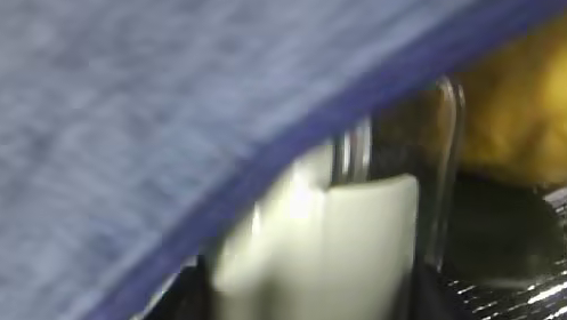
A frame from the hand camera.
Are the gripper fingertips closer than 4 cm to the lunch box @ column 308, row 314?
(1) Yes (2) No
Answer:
1
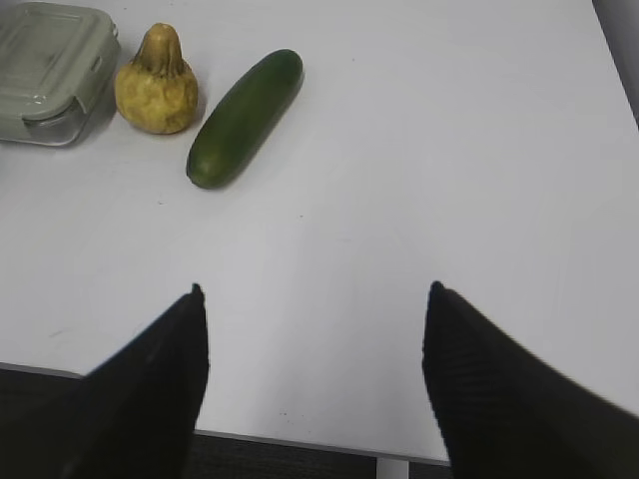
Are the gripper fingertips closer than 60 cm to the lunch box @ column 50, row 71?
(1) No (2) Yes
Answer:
2
